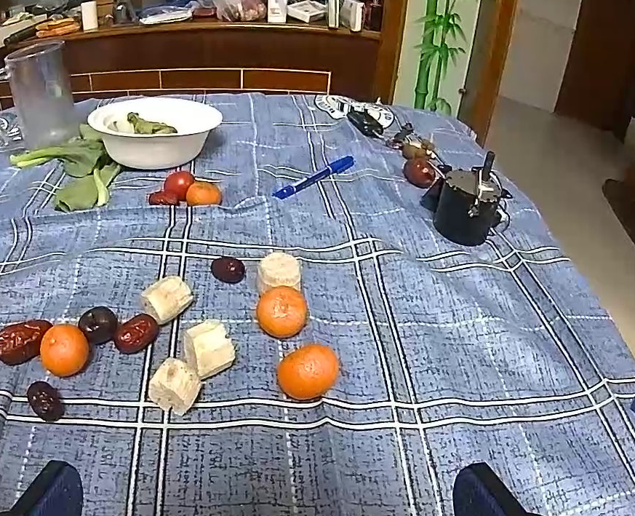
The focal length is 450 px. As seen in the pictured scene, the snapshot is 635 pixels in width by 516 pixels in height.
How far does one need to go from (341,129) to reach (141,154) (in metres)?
0.276

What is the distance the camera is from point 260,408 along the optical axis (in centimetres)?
24.7

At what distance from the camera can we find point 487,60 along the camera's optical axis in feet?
3.134

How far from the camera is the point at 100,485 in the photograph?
0.195m

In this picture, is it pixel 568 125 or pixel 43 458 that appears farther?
pixel 568 125

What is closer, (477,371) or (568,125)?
(477,371)

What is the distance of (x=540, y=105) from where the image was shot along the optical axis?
13.162 ft

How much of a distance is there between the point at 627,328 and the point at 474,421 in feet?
6.063

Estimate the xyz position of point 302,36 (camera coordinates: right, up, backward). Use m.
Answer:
(-0.020, 0.508, -0.933)

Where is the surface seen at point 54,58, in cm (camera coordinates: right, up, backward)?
(-30.4, 25.8, -43.6)

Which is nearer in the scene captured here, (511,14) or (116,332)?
(116,332)

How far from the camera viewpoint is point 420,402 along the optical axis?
0.266m

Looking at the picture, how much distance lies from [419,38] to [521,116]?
3.171m

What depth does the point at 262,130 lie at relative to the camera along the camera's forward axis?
56.3cm

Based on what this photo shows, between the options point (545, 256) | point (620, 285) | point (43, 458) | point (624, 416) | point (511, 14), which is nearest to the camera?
point (43, 458)

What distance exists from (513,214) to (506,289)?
0.124 metres

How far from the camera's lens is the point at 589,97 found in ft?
12.464

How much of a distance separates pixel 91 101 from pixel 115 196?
0.350 metres

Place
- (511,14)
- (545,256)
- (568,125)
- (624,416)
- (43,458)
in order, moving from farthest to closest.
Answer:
(568,125)
(511,14)
(545,256)
(624,416)
(43,458)

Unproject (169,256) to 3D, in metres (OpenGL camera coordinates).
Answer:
(-0.119, 0.003, -0.348)

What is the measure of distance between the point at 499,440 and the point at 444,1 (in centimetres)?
109.0

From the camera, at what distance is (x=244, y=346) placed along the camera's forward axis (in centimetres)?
28.6

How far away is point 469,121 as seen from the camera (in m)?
1.088
